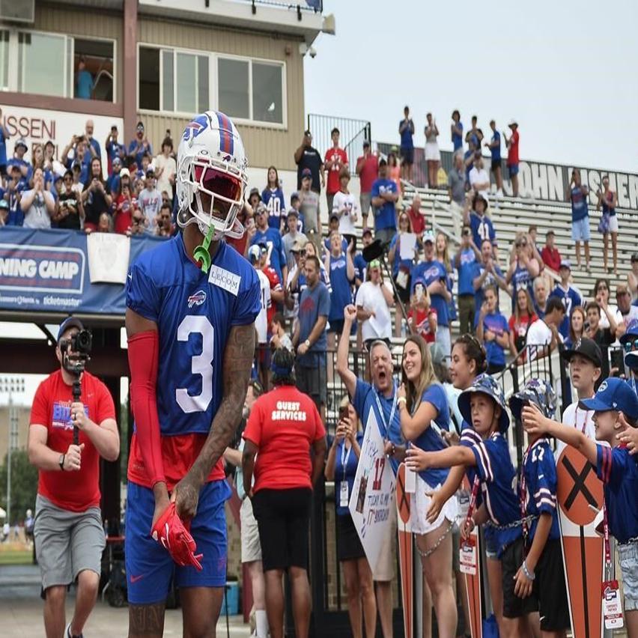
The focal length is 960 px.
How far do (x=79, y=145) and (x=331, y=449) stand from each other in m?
10.3

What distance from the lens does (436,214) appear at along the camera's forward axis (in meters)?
23.8

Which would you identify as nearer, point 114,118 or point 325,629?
point 325,629

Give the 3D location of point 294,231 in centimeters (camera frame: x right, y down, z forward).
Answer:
(-38, -137, 1508)

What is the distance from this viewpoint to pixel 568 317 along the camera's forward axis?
13.0 m

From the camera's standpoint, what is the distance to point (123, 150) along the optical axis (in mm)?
18547

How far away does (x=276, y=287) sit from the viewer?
42.6ft

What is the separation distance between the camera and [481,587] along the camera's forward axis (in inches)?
265

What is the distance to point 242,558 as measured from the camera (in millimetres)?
9227

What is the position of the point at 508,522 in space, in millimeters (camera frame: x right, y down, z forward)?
(1236, 1324, 6238)

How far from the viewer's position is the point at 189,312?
3.78 metres

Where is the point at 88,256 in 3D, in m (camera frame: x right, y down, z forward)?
(-3.15, -0.85, 13.10)

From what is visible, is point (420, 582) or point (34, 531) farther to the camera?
point (420, 582)

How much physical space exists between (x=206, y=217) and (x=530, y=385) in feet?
9.79

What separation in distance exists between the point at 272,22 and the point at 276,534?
1967cm

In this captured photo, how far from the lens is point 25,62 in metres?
23.0

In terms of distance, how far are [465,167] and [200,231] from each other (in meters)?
19.3

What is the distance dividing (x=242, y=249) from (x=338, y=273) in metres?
1.45

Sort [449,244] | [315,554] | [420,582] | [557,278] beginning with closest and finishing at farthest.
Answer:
[420,582], [315,554], [557,278], [449,244]

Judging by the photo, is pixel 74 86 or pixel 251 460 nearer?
pixel 251 460

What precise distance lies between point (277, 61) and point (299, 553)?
19.7 metres

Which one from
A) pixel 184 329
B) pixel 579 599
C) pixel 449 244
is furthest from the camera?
pixel 449 244

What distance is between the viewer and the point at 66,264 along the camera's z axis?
42.8 feet
